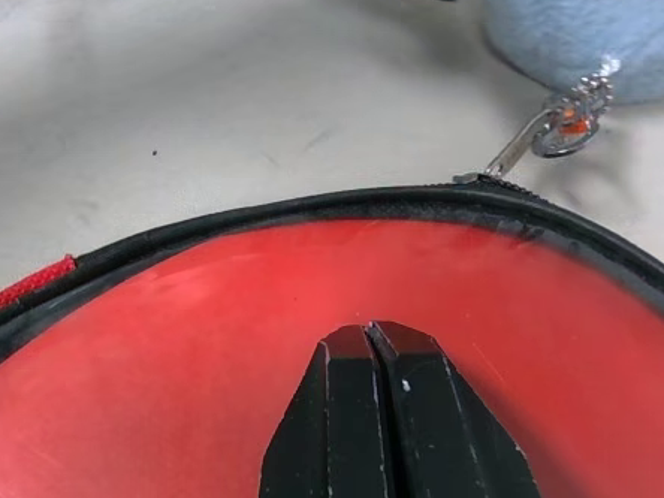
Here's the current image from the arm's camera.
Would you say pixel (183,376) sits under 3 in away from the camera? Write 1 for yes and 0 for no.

0

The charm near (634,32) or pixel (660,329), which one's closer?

Pixel (660,329).

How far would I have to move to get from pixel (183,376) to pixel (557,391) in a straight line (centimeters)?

6.7 cm.

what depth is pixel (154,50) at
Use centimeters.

18.9 cm.

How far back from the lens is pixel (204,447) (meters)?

0.097 m.

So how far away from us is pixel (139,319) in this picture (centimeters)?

10.9 cm.

